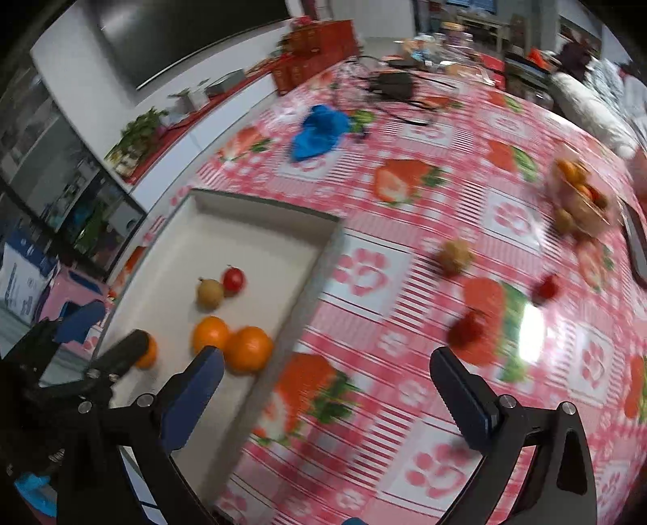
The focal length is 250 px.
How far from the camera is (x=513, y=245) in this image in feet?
0.62

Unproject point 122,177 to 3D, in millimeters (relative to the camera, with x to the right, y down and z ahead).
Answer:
(-1192, -575, 1015)

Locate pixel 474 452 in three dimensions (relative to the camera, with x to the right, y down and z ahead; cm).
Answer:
(10.7, 12.7, 12.2)

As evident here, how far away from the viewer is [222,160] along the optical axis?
310 mm

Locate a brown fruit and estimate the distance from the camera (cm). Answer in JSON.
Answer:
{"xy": [455, 257], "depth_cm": 17.6}

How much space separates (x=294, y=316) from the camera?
6.47 inches

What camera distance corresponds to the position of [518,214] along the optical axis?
0.667 ft

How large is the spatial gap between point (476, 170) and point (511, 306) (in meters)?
0.17

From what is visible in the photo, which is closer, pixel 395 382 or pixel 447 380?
pixel 447 380

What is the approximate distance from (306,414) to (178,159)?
65.04 inches

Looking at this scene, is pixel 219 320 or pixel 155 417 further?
pixel 219 320

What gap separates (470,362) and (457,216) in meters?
0.14

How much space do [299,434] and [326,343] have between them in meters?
0.07

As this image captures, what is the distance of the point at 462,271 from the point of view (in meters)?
0.19

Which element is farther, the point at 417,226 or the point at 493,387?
the point at 417,226

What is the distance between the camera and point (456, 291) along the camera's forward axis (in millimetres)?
184

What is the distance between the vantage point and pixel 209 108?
4.169ft

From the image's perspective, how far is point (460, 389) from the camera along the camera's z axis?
7.7cm
